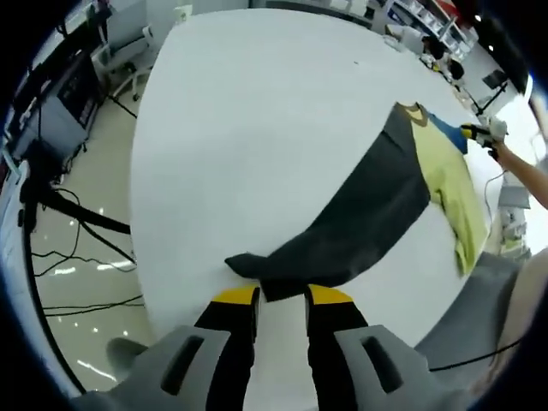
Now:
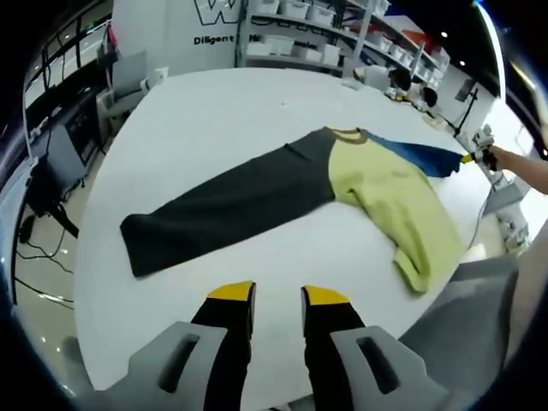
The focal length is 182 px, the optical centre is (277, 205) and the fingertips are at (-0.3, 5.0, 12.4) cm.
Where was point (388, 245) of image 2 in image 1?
[452, 236]
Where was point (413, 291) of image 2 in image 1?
[461, 275]
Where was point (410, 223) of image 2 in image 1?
[466, 217]
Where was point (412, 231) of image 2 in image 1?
[466, 225]
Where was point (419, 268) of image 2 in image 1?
[467, 257]
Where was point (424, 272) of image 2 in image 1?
[469, 260]
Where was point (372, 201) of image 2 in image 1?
[450, 200]
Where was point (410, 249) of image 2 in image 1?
[465, 242]
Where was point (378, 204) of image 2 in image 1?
[452, 202]
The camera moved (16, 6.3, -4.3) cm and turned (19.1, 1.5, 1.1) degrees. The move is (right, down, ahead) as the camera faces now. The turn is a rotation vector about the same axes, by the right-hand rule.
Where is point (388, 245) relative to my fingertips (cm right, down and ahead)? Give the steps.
Match in image 1: (452, 236)
Lens distortion: too large to triangulate
Depth by eye ≈ 24.1 cm
Right of the camera ≈ 17.3 cm
Down from the camera ≈ 6.2 cm
From the fingertips = (right, down, depth) - fingertips = (17.3, 6.2, 24.1) - (-0.3, 5.0, 12.4) = (17.6, 1.2, 11.7) cm
Would the fingertips close on that exact spot? no
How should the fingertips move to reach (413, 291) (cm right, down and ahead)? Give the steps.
Match in image 1: (461, 275)
Lens distortion: too large to triangulate
Depth by eye ≈ 19.5 cm
Right of the camera ≈ 20.6 cm
Down from the camera ≈ 13.1 cm
From the fingertips = (right, down, depth) - fingertips = (20.6, 13.1, 19.5) - (-0.3, 5.0, 12.4) = (20.9, 8.1, 7.1) cm
Would the fingertips close on that exact spot? no
